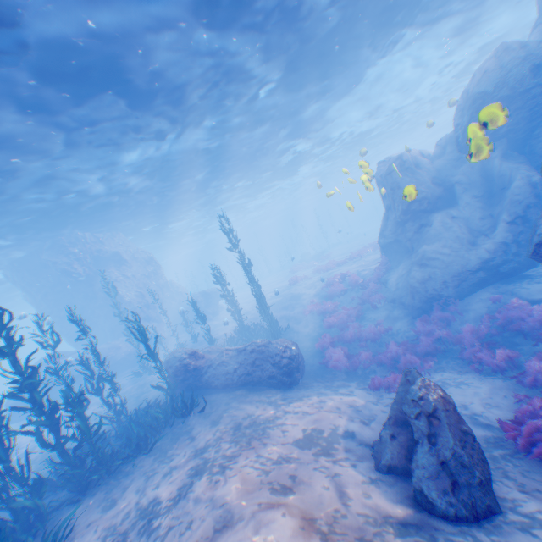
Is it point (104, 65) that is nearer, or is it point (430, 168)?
point (104, 65)

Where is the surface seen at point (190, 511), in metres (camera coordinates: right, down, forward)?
(-1.47, 4.40, 4.96)

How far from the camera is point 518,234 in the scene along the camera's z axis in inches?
455

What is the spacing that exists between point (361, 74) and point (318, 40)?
659 centimetres

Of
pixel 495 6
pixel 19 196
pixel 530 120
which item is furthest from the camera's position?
pixel 495 6

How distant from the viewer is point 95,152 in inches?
561

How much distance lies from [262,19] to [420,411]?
1400 centimetres

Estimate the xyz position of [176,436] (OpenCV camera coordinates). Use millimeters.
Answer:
(-3136, 5498, 9000)

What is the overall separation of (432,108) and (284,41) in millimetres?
32313

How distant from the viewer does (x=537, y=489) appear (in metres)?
4.69

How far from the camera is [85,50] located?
347 inches

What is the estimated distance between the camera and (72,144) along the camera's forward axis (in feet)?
42.2

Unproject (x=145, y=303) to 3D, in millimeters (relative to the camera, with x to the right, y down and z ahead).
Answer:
(-12044, 3122, 25953)

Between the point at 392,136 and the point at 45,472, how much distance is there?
49.8 metres

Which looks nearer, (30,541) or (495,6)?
(30,541)

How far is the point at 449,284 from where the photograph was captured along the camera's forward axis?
12.6 m

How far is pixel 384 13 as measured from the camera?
522 inches

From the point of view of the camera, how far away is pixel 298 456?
244 inches

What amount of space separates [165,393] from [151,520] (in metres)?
5.72

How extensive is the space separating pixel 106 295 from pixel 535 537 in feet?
93.4

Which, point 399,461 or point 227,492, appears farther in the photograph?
point 399,461

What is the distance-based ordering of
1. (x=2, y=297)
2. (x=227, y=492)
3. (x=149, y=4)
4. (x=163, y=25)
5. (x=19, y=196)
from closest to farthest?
(x=227, y=492) → (x=149, y=4) → (x=163, y=25) → (x=19, y=196) → (x=2, y=297)

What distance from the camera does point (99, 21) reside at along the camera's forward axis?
817 cm
